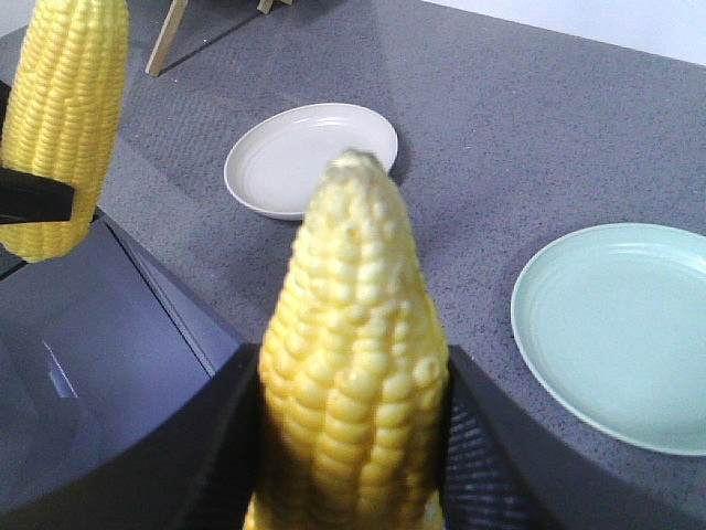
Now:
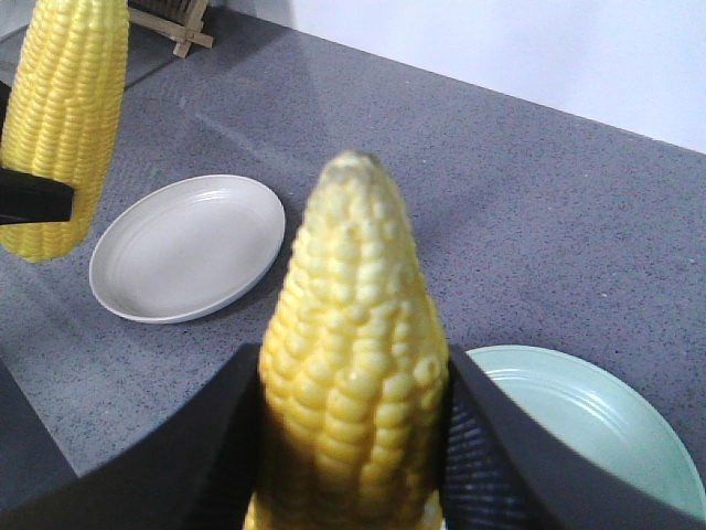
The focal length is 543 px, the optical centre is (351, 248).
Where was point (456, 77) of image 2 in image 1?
[532, 25]
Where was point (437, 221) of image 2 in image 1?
[531, 140]
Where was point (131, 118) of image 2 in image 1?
[225, 65]
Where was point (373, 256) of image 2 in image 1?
moved
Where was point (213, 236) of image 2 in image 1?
[327, 155]
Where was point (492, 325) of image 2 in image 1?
[595, 217]
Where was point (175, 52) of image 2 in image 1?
[259, 8]
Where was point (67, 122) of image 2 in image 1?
moved
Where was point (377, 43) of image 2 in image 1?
out of view
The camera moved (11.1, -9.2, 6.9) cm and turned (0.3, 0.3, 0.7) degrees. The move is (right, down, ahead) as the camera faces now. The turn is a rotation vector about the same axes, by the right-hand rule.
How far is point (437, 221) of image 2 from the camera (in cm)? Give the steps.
Match in image 1: (531, 140)
Lens distortion: small
Without the rotation = (531, 140) rotated by (-0.3, -0.3, -0.7) degrees = (526, 141)
Parallax in x = 526 - 437 = 89 px
Pixels from centre = 526 - 351 = 175 px
Depth = (focal length * move right - pixels from centre * move ahead) / parallax = (543 * 11.1 - 175 * 6.9) / 89 = (6027.3 - 1207.5) / 89 = 4819.8 / 89 = 54.2 cm
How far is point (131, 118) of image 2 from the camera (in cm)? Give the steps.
Match in image 1: (225, 65)
Lens distortion: small
Without the rotation = (225, 65) rotated by (-0.3, -0.3, -0.7) degrees = (220, 70)
Parallax in x = 220 - 131 = 89 px
Pixels from centre = 220 - 351 = -131 px
Depth = (focal length * move right - pixels from centre * move ahead) / parallax = (543 * 11.1 - (-131) * 6.9) / 89 = (6027.3 - (-903.9)) / 89 = 6931.2 / 89 = 77.9 cm
